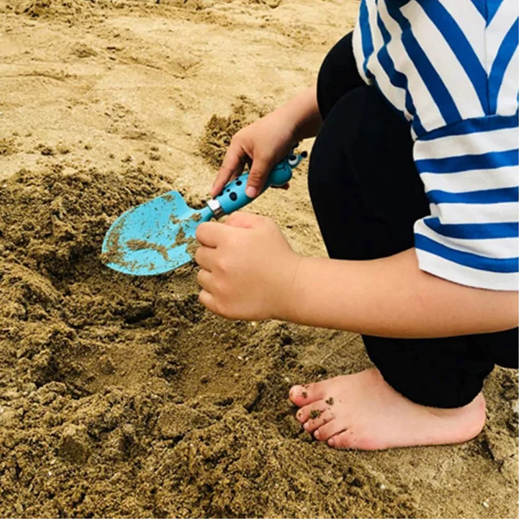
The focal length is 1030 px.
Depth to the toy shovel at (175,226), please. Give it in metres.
0.811 m
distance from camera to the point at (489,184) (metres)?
0.559 m
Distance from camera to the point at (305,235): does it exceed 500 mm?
yes
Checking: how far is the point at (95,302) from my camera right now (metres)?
0.818 m
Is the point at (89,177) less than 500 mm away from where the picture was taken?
no
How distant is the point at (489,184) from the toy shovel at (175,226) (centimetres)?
31.6 cm
